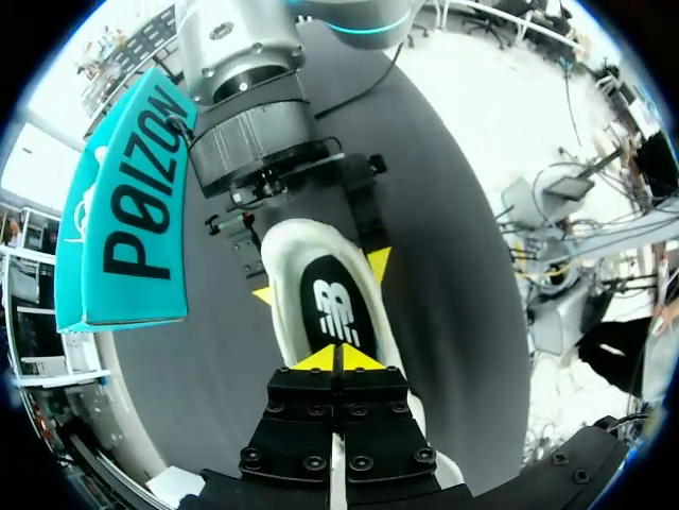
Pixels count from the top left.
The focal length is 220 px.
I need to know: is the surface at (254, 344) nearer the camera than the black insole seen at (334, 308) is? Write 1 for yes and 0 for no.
0
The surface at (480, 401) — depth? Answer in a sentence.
The surface at (480, 401) appears at a camera distance of 186 millimetres.
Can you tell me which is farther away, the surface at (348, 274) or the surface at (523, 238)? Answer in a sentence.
Between the surface at (348, 274) and the surface at (523, 238), the more distant from the lens is the surface at (523, 238).
